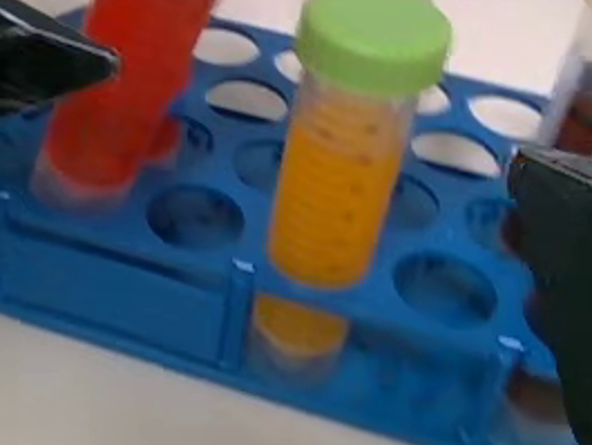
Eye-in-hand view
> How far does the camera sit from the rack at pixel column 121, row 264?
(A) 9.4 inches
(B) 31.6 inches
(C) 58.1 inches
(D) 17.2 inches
(A)
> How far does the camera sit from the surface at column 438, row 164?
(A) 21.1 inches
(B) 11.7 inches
(B)
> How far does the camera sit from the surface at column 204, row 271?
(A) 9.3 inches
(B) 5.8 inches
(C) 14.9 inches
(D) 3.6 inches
(A)
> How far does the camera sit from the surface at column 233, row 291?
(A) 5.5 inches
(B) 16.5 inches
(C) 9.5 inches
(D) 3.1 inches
(C)
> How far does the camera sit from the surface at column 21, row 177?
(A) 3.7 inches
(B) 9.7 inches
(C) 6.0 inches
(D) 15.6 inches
(B)
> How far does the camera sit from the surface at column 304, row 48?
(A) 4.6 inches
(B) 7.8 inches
(B)
